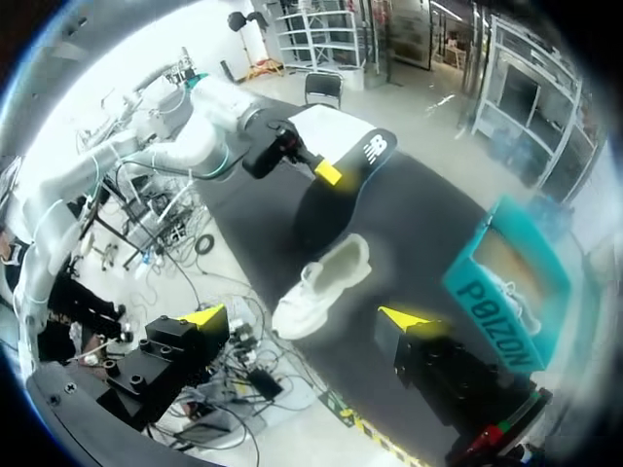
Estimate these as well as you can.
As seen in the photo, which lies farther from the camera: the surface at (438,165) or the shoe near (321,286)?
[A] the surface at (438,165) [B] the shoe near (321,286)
A

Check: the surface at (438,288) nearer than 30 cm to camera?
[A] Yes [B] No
B

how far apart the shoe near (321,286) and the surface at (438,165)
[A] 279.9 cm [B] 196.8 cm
B

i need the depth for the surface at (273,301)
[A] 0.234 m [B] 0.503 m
B

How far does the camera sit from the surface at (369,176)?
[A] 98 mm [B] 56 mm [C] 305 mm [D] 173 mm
C

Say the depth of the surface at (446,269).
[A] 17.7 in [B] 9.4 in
A

